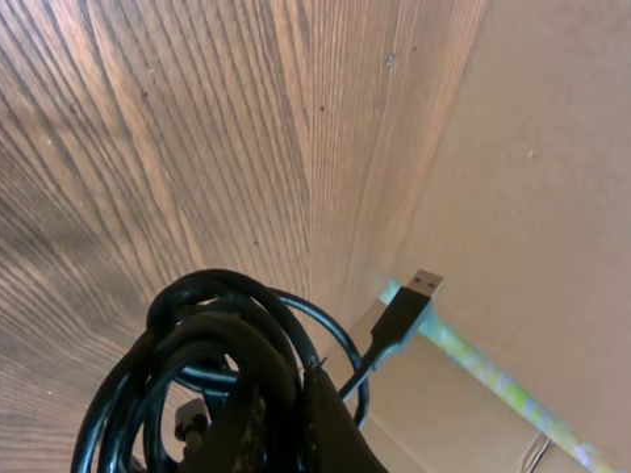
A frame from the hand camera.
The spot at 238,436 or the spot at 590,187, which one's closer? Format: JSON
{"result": "spot at 238,436"}

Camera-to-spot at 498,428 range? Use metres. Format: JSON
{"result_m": 0.87}

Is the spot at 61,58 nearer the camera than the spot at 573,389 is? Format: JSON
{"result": true}

